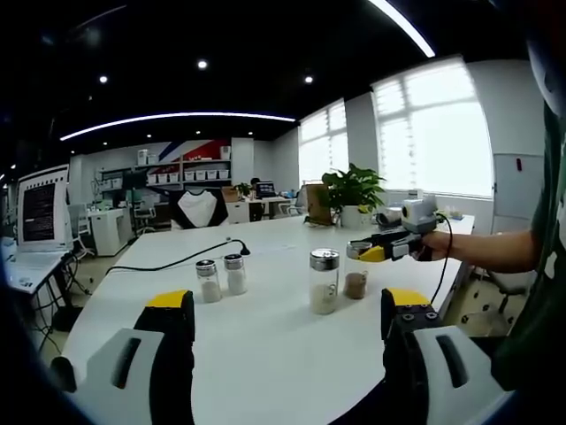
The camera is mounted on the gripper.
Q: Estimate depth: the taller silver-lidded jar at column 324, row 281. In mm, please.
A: 303 mm.
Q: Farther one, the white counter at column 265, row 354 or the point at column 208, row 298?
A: The point at column 208, row 298 is more distant.
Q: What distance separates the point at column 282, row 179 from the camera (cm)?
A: Roughly 536.8 cm.
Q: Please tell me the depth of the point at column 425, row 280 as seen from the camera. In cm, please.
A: 36.6 cm from the camera.
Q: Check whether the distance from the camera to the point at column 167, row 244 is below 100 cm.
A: Yes
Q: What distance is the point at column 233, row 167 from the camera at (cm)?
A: About 502.2 cm.
